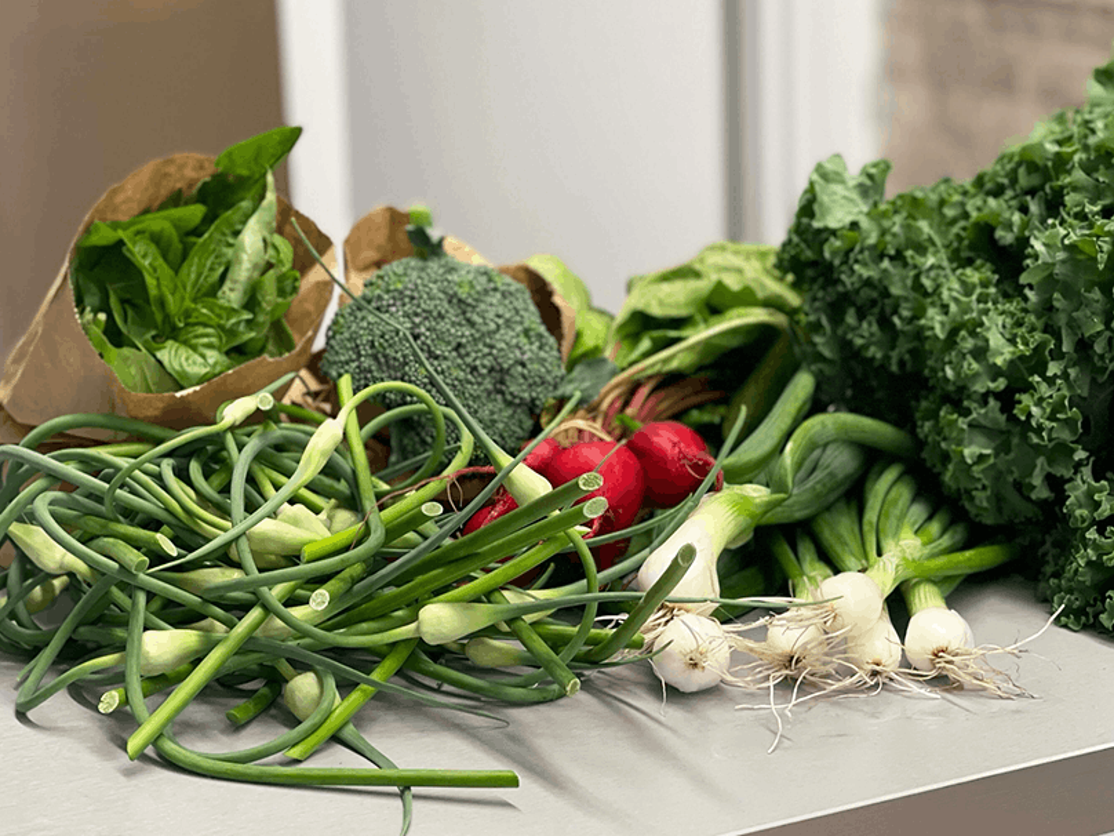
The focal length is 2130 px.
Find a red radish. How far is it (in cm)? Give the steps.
Pixel: (612, 490)
Edge pixels: (585, 442), (626, 551)
Size in pixels = √((626 - 585)² + (551 - 442)²) = 116 px
Real size ≈ 4.3 cm
Depth = focal length × real size / size in pixels = 2130 × 4.3 / 116 = 79.0 cm
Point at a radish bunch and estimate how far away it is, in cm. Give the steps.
Pixel: (622, 472)
Edge pixels: (465, 526), (713, 458)
Size in pixels = √((713 - 465)² + (526 - 458)²) = 257 px
Real size ≈ 9.7 cm
Depth = focal length × real size / size in pixels = 2130 × 9.7 / 257 = 80.4 cm
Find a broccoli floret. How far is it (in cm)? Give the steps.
Pixel: (452, 345)
Edge pixels: (338, 312), (560, 381)
Size in pixels = √((560 - 338)² + (381 - 312)²) = 232 px
Real size ≈ 9.5 cm
Depth = focal length × real size / size in pixels = 2130 × 9.5 / 232 = 87.2 cm
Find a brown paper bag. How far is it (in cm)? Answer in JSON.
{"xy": [84, 373], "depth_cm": 80.6}
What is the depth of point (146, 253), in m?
0.835
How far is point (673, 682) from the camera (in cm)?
72.5
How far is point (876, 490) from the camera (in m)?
0.823
